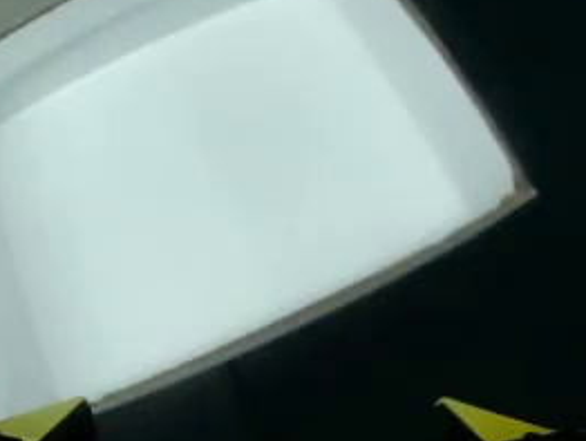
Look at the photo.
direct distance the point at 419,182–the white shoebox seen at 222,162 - 6.4 inches.
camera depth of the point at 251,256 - 14.5 inches.
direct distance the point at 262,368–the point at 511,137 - 11.5 inches.
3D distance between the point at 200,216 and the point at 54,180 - 5.6 inches.
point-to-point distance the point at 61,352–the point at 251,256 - 7.0 inches.
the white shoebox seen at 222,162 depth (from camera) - 15.2 inches.
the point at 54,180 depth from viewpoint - 15.1 inches.
